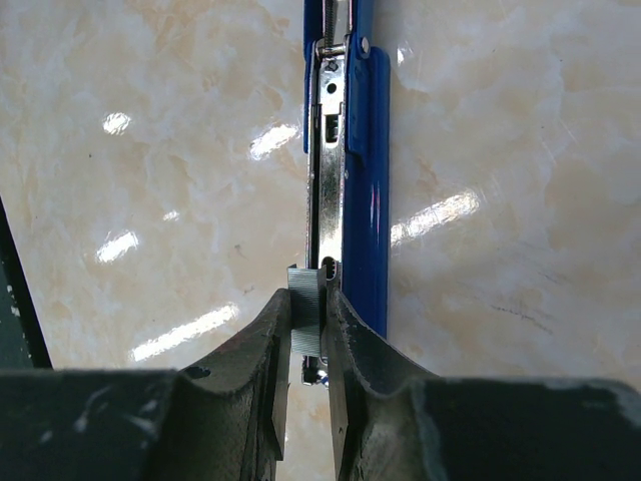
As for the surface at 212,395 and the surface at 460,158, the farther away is the surface at 460,158.
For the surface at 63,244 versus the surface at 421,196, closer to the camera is the surface at 421,196.
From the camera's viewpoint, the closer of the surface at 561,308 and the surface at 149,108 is the surface at 561,308.
